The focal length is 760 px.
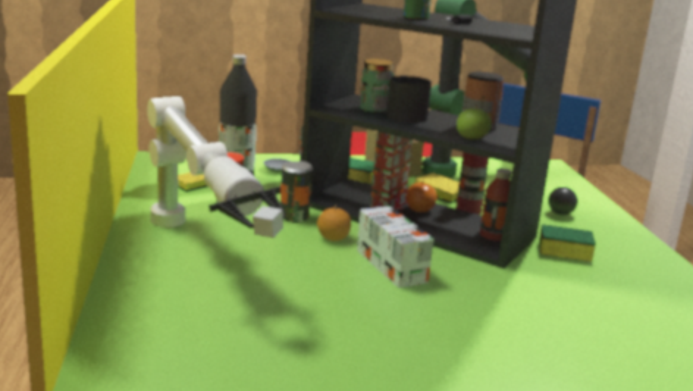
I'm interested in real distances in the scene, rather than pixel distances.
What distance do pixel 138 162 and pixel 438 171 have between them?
76.7cm

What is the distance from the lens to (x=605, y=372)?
120.0 cm

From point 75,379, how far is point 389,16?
36.03 inches

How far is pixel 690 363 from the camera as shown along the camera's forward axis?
1245 mm

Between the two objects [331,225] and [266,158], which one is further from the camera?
[266,158]

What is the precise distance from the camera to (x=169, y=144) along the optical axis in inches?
59.07

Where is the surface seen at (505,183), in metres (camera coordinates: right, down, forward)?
(0.322, -0.026, 1.562)

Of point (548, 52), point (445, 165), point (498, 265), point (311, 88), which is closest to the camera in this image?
point (548, 52)

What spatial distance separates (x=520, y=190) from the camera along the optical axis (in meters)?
1.462

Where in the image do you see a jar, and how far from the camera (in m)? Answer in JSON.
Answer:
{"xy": [375, 85], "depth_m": 1.617}

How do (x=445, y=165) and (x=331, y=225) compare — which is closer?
(x=331, y=225)

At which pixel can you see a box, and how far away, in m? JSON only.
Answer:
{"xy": [395, 246], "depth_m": 1.385}

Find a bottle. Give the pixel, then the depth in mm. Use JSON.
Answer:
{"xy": [472, 183], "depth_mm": 1711}

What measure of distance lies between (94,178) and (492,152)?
736mm

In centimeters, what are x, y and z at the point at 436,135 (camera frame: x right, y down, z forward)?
(17.9, -11.9, 151.6)

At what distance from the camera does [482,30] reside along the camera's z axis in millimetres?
1441

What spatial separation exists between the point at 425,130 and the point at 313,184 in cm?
31.7

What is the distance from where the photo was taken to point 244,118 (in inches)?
67.89

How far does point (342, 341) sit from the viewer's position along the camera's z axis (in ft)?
3.983

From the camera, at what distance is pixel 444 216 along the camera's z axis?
168.9 centimetres
